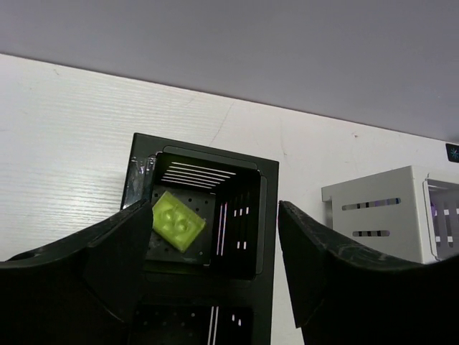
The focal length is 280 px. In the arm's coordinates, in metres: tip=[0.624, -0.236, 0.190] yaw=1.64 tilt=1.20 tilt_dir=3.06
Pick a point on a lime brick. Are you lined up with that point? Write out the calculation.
Lime brick: at (178, 221)
Where the gripper would land, going straight down: (168, 228)
Gap right in the image: about 0.007 m
Gap up in the image: about 0.006 m
Image right, in the arm's axes = (cos(yaw), sin(yaw)) = (cos(1.64), sin(1.64)) = (-0.069, 0.998)
Image up, in the arm's axes = (-sin(yaw), cos(yaw)) = (-0.998, -0.069)
Move = gap right * image right + gap up * image up = 0.007 * (-0.069, 0.998) + 0.006 * (-0.998, -0.069) = (-0.006, 0.007) m
New position = tip + move = (0.624, -0.236) + (-0.006, 0.007) = (0.618, -0.229) m
Distance to move = sqrt((-0.006)^2 + 0.007^2) = 0.009 m
Lined up (within 0.02 m)? 0.009 < 0.02, so yes
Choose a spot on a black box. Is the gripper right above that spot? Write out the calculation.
Black box: at (208, 152)
Where the gripper would land, going straight down: (168, 228)
Gap right in the image: about 0.007 m
Gap up in the image: about 0.044 m
Image right, in the arm's axes = (cos(yaw), sin(yaw)) = (cos(1.64), sin(1.64)) = (-0.069, 0.998)
Image up, in the arm's axes = (-sin(yaw), cos(yaw)) = (-0.998, -0.069)
Move = gap right * image right + gap up * image up = 0.007 * (-0.069, 0.998) + 0.044 * (-0.998, -0.069) = (-0.044, 0.004) m
New position = tip + move = (0.624, -0.236) + (-0.044, 0.004) = (0.580, -0.232) m
Distance to move = sqrt((-0.044)^2 + 0.004^2) = 0.044 m
Lined up (within 0.02 m)? 0.044 >= 0.02, so no
